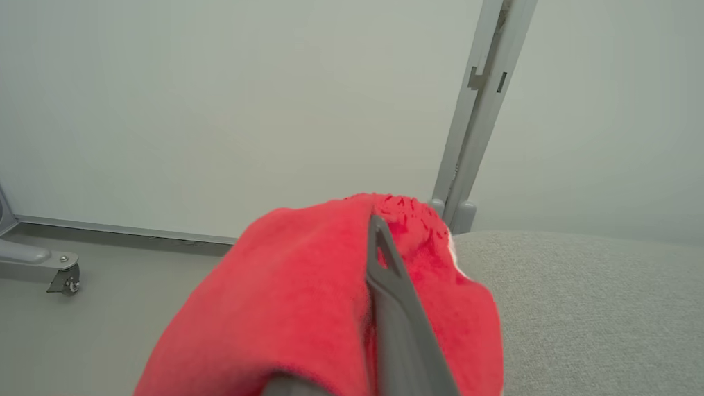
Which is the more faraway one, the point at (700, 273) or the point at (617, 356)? point at (700, 273)
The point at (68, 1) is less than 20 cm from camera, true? no
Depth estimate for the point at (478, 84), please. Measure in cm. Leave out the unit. 60
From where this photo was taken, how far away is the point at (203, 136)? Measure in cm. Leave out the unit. 65
